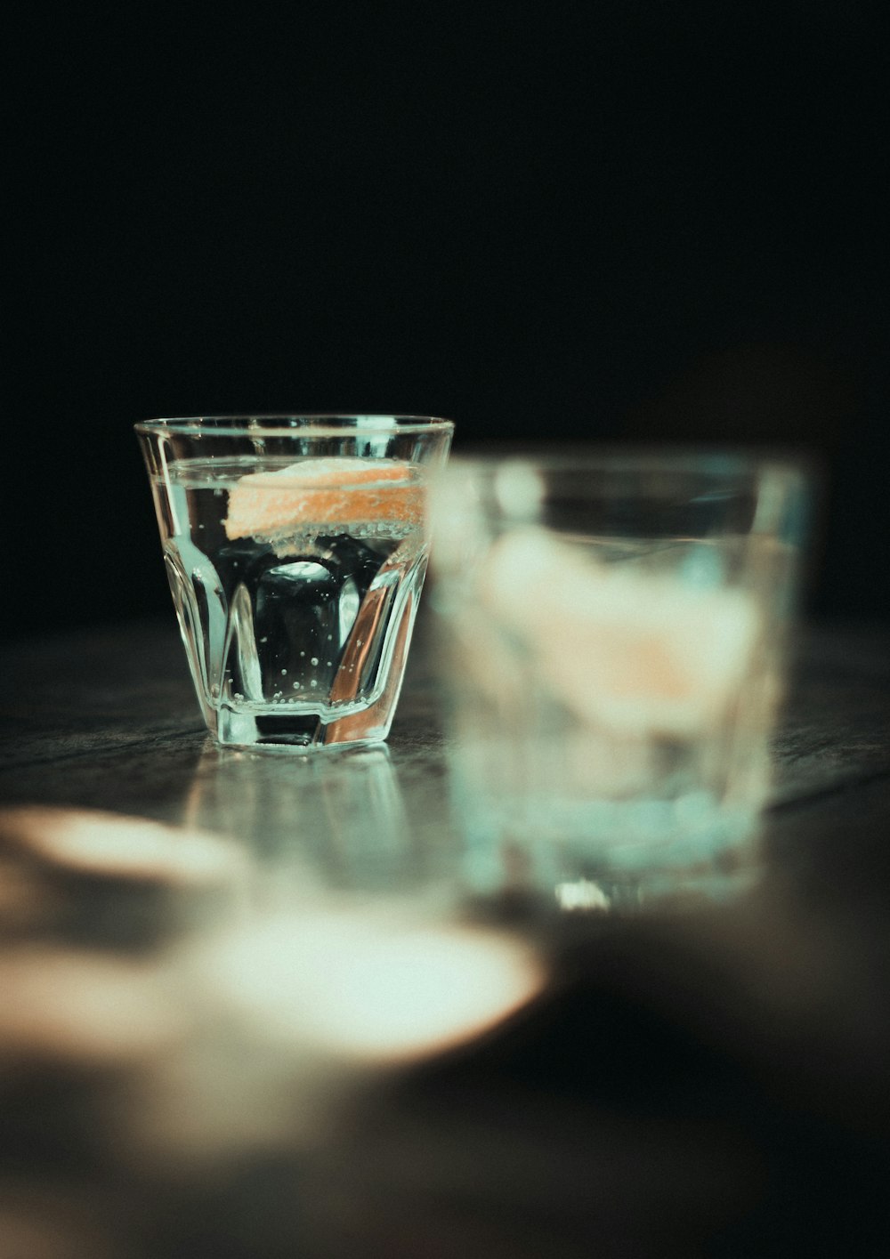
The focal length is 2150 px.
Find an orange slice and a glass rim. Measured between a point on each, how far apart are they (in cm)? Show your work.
Orange slice: at (621, 637), depth ≈ 44.6 cm
Glass rim: at (638, 461), depth ≈ 44.5 cm
Offset in the image plane ≈ 3.7 cm
Depth offset = 44.6 - 44.5 = 0.1 cm
Straight-line distance = √(offset in the image plane² + depth offset²) = √(3.7² + 0.1²) = 3.7 cm
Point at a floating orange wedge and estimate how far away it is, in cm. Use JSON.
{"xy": [324, 496], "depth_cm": 53.9}
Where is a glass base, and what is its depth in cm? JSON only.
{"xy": [298, 729], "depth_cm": 54.5}
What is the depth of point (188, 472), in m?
0.547
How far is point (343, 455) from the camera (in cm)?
54.6
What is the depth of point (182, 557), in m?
0.557
